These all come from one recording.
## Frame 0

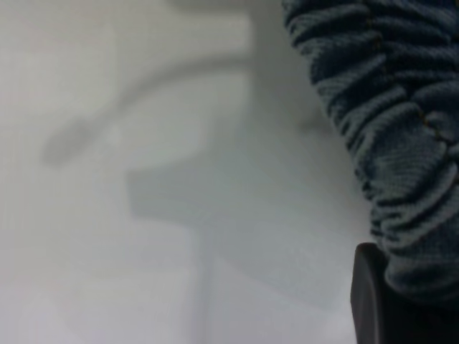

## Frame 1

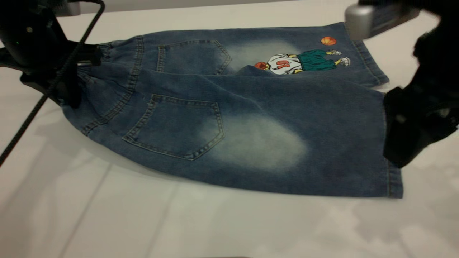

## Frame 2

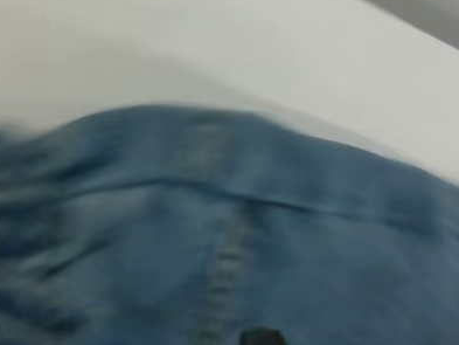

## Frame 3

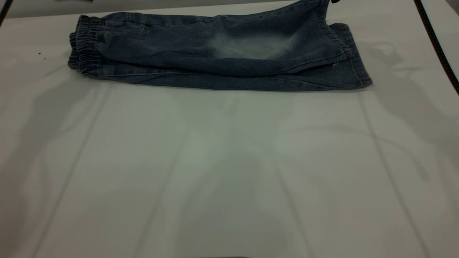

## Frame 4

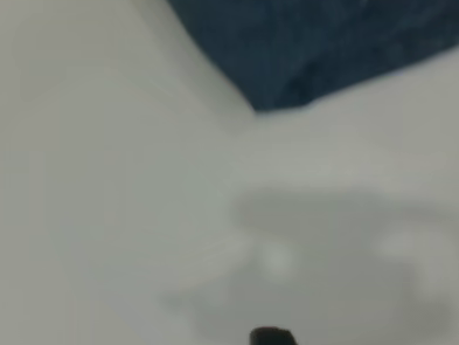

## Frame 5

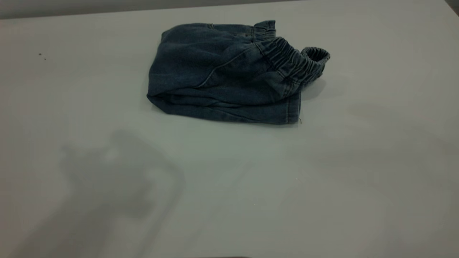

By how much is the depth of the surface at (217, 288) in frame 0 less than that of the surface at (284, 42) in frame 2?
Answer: 7.4 cm
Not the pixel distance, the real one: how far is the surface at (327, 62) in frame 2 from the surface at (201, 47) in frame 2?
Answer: 7.4 cm
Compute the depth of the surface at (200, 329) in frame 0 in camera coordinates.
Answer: 28.6 cm
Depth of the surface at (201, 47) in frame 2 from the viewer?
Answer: 32.4 cm
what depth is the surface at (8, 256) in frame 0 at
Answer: 27.2 cm
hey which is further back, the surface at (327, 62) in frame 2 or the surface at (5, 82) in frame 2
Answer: The surface at (327, 62) in frame 2
